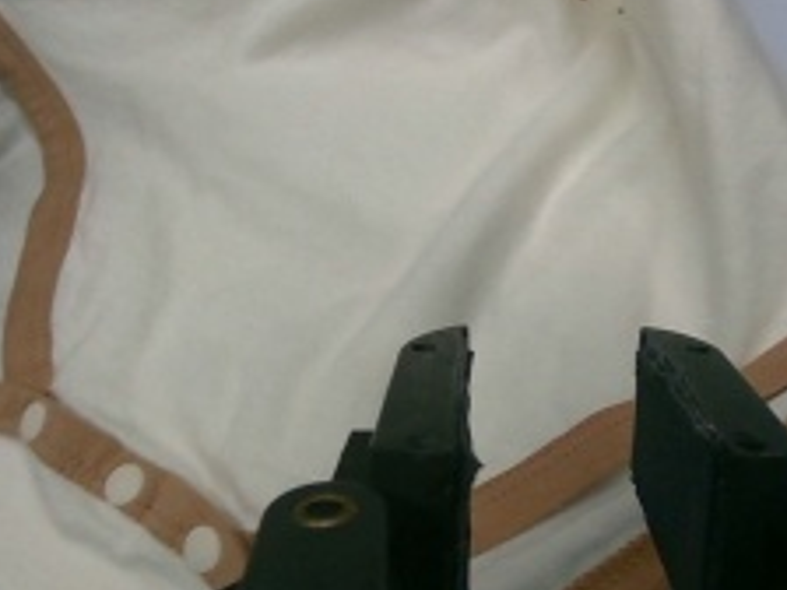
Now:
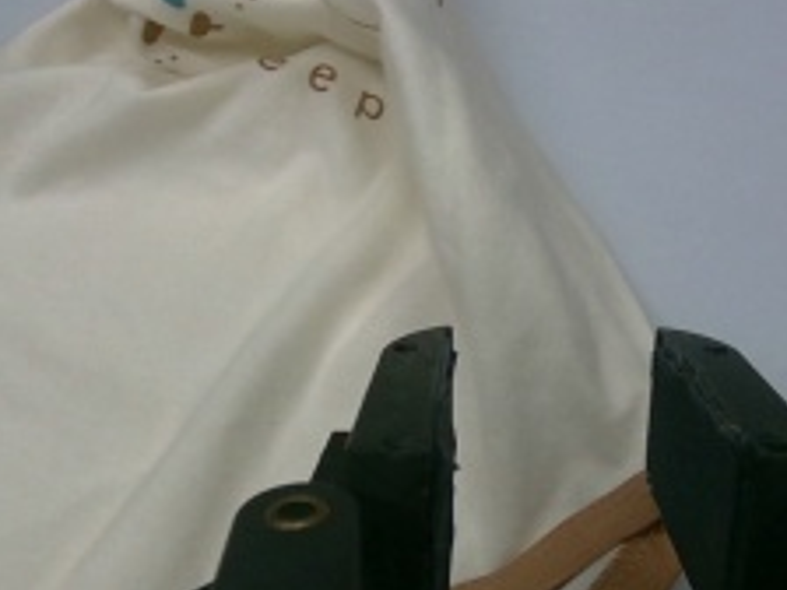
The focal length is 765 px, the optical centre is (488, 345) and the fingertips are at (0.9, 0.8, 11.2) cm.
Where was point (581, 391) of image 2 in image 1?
out of view
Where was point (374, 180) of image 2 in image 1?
[584, 52]
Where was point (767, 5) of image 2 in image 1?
out of view
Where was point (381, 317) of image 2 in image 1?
[601, 166]
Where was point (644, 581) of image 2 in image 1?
out of view
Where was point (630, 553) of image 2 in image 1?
out of view
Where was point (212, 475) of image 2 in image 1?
[451, 292]
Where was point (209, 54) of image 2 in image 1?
out of view
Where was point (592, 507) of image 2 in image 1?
out of view
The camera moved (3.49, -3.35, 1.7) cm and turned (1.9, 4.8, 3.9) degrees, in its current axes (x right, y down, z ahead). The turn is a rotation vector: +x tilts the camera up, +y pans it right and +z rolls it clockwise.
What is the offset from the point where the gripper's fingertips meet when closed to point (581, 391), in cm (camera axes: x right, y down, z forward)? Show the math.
Same point in image 1: out of view, so can't triangulate
Depth by eye ≈ 15.5 cm
Right of the camera = (x - centre x) × depth / focal length = (581 - 488) × 15.5 / 765 = 1.9 cm
Down from the camera = (y - centre y) × depth / focal length = (391 - 345) × 15.5 / 765 = 0.9 cm
From the fingertips = (right, down, depth) - fingertips = (1.9, 0.9, 15.5) - (0.9, 0.8, 11.2) = (1.0, 0.1, 4.3) cm
Would the fingertips close on that exact spot? no
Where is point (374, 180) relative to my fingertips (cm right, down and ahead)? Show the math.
Same point in image 1: (584, 52)
Lens distortion: small
Corrected for the turn = (584, 52) rotated by (-1.9, -4.8, -3.9) degrees = (500, 79)
Parallax in x = 500 - 374 = 126 px
Pixels from centre = 500 - 488 = 12 px
Depth = (focal length × move right - pixels from centre × move ahead) / parallax = (765 × 3.49 - 12 × 1.7) / 126 = (2669.85 - 20.4) / 126 = 2649.45 / 126 = 21.0 cm
Right of the camera = (x - centre x) × depth / focal length = (374 - 488) × 21.0 / 765 = -3.1 cm
Down from the camera = (y - centre y) × depth / focal length = (180 - 345) × 21.0 / 765 = -4.5 cm
From the fingertips = (right, down, depth) - fingertips = (-3.1, -4.5, 21.0) - (0.9, 0.8, 11.2) = (-4.0, -5.3, 9.8) cm
Would the fingertips close on that exact spot? no
